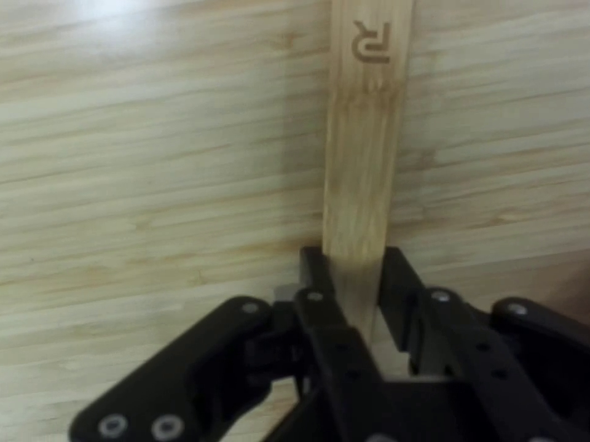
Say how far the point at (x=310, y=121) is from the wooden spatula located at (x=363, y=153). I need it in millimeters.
26

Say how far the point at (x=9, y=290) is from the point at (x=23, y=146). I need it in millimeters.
60

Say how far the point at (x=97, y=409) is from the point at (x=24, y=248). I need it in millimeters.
111

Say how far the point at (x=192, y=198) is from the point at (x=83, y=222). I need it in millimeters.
42

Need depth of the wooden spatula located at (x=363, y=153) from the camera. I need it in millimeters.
143

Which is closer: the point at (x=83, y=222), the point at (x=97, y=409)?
point at (x=97, y=409)

